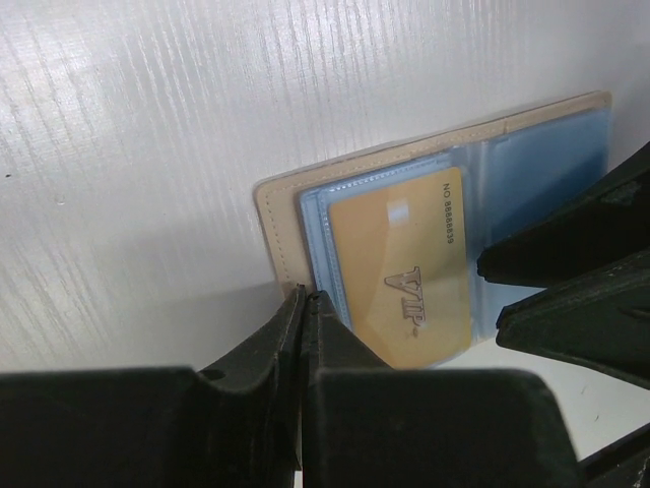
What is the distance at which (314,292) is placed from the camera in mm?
140

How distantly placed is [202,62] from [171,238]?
0.055 meters

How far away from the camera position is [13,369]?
127 millimetres

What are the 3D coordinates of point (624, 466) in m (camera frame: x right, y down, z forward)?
(0.226, 0.165, 0.300)

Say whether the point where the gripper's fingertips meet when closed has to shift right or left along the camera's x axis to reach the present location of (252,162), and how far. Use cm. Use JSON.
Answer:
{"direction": "left", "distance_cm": 1.9}

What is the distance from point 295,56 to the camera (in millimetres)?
125

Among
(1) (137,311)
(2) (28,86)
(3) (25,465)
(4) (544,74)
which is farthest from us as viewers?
(4) (544,74)

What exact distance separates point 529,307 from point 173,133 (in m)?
0.125

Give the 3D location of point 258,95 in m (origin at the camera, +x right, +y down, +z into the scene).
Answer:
(-0.022, -0.049, 0.125)

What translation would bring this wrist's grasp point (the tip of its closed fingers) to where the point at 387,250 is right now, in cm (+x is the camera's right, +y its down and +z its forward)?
(2.9, -1.8, 0.5)

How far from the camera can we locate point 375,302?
0.523 feet

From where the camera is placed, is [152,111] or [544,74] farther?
[544,74]

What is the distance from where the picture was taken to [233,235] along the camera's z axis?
137 millimetres

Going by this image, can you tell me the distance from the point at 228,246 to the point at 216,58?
6.0cm

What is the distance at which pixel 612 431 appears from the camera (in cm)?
27.6

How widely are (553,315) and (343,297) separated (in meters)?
0.071

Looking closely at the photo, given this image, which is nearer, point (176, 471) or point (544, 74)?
point (176, 471)

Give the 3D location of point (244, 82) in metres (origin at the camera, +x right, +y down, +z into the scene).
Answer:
(-0.026, -0.051, 0.123)

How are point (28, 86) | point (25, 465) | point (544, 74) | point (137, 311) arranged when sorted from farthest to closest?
point (544, 74) > point (137, 311) > point (28, 86) > point (25, 465)

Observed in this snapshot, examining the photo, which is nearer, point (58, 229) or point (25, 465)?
point (25, 465)

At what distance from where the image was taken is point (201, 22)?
0.373 ft

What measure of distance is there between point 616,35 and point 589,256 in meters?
0.095

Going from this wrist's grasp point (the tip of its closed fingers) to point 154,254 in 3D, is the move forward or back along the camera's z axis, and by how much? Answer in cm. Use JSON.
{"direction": "back", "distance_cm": 1.9}

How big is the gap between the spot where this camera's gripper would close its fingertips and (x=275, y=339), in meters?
0.055

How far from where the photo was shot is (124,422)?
3.0 centimetres

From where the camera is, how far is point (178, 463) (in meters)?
0.030

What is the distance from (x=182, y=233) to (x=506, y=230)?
0.132 meters
